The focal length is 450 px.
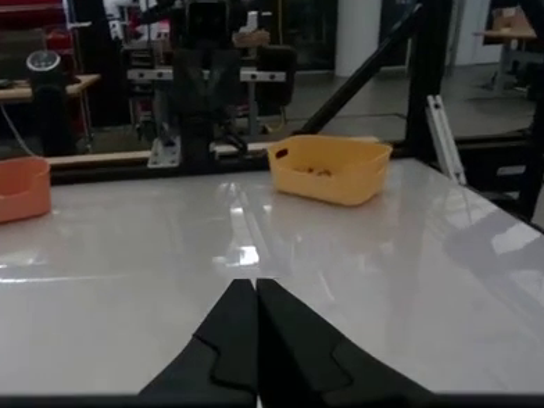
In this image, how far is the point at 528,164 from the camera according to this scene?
807mm

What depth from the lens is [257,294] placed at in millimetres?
94

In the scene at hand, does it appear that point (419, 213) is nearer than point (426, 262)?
No

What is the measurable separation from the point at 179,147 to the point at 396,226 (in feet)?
1.32

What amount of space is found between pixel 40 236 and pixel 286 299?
1.655 ft

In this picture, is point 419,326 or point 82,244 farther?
point 82,244

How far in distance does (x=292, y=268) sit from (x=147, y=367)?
182 mm

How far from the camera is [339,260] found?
46.7 centimetres

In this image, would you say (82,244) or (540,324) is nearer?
(540,324)

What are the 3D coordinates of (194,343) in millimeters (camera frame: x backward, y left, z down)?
(-70, 12, 22)

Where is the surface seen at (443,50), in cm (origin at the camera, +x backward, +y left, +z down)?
(-71.5, -25.0, -22.7)

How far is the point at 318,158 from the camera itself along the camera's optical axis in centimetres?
68.6

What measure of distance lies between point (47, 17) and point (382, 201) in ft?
11.36

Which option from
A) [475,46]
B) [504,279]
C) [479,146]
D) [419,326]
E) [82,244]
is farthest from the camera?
[475,46]

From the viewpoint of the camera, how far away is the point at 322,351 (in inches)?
2.73

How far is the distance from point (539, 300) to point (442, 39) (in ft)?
1.46

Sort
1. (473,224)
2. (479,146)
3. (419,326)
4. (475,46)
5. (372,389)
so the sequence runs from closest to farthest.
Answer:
(372,389) → (419,326) → (473,224) → (479,146) → (475,46)

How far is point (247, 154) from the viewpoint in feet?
2.50

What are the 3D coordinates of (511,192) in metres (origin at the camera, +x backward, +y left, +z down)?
(-0.820, -0.400, -0.019)

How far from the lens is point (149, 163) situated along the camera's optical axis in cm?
71.8

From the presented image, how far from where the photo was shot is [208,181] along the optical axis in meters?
0.69

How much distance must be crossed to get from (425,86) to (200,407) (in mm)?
766

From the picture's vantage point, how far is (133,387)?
0.971ft
